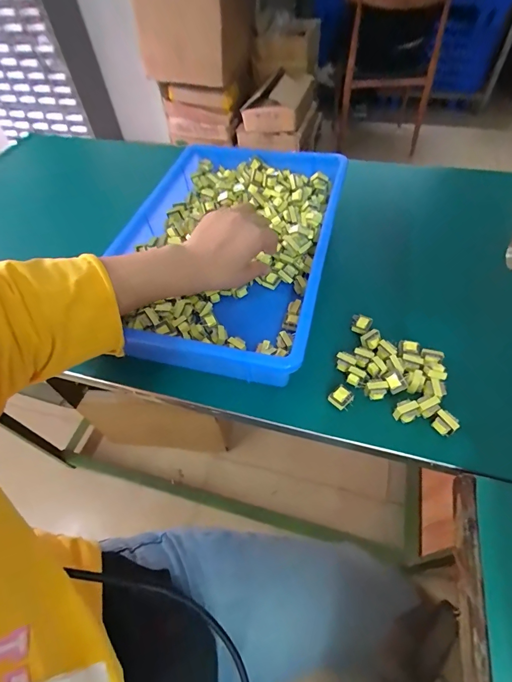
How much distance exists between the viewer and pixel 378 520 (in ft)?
3.101

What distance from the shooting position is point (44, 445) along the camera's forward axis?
0.927 m

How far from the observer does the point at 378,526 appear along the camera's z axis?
944 millimetres

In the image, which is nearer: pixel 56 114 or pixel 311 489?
pixel 311 489

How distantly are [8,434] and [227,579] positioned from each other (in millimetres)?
665

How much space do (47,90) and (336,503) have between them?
6.743ft

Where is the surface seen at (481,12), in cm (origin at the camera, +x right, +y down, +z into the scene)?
(121.4, -177.4, 188.4)

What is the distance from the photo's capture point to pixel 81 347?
0.300 metres

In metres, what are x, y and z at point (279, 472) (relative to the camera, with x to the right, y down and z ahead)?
(0.068, 0.371, 0.988)

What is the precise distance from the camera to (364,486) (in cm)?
95.7

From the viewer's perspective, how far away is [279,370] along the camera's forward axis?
0.306m

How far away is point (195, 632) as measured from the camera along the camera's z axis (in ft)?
1.128

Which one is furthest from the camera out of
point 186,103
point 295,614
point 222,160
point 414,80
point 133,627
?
point 414,80

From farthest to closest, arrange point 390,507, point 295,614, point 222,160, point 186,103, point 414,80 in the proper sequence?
point 414,80
point 186,103
point 390,507
point 222,160
point 295,614

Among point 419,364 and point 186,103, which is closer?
point 419,364

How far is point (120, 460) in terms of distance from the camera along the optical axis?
103.1 centimetres

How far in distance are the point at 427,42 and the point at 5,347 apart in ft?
7.521

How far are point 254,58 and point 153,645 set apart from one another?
8.195 feet

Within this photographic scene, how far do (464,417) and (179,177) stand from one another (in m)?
0.599

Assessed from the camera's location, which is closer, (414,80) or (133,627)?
(133,627)

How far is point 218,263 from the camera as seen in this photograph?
336 mm

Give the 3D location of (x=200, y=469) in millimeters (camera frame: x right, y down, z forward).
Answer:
(-161, 370, 1008)

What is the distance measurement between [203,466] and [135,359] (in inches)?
28.87
